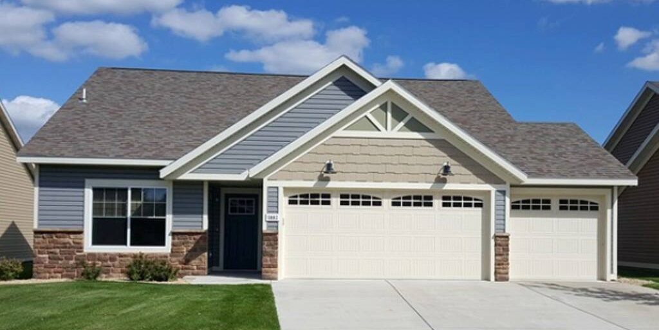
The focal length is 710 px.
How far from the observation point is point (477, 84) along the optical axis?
24.6 meters

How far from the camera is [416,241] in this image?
17.9 m

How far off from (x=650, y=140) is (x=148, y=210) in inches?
656

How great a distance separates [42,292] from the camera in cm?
1453

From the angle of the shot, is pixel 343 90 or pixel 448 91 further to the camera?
pixel 448 91

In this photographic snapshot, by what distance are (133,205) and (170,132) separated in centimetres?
229

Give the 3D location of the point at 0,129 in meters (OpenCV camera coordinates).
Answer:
(-11.31, -1.23, 24.28)

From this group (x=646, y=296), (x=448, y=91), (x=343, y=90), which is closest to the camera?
(x=646, y=296)

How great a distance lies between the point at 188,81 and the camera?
2239cm

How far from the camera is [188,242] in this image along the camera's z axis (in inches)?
716

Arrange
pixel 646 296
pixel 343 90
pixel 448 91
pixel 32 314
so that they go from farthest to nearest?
pixel 448 91 → pixel 343 90 → pixel 646 296 → pixel 32 314

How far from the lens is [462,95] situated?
77.4 feet

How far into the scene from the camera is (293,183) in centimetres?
1744

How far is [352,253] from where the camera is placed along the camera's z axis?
17750mm

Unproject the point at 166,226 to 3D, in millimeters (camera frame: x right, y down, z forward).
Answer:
(-4208, 1585, 18188)

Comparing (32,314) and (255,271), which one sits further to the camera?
(255,271)

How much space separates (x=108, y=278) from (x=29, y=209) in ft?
33.4

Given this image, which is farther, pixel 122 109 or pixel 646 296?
pixel 122 109

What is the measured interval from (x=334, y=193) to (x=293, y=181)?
3.67 feet

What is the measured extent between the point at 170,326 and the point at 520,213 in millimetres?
10725

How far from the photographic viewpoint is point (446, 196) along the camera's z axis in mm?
17969

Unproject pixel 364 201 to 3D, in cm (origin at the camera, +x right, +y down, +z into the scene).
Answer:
(89, 92, 1788)

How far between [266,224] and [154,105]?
5770mm
